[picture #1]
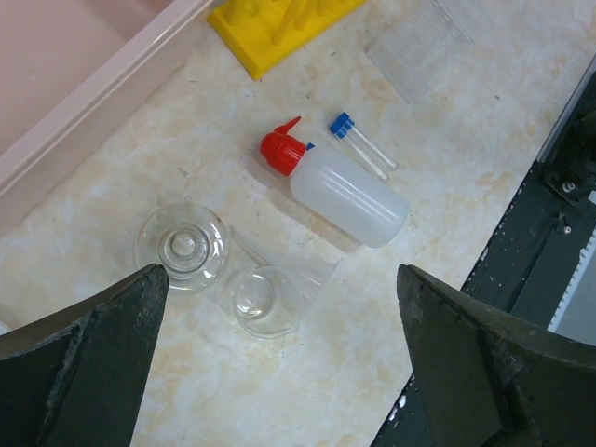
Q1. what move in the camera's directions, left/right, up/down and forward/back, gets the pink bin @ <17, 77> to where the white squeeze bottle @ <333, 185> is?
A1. 27.8 cm right, 9.4 cm down, 1.6 cm forward

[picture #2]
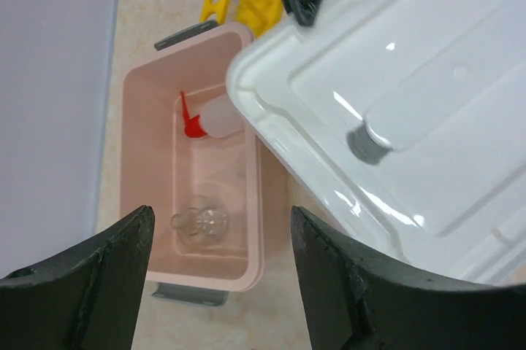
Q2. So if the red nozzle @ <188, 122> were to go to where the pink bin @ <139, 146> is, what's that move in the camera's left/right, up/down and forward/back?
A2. 6.5 cm left, 4.2 cm down, 5.0 cm back

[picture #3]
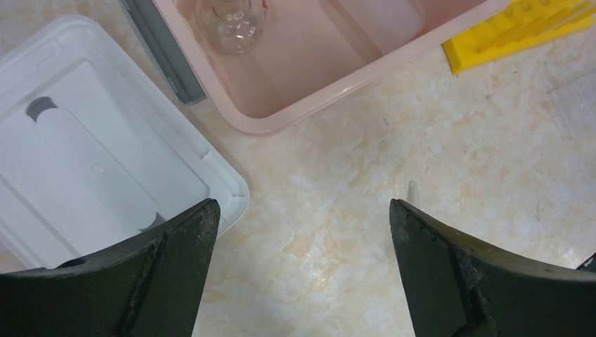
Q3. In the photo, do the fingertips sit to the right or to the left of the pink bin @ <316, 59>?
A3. left

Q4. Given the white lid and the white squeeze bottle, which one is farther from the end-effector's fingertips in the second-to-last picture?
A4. the white squeeze bottle

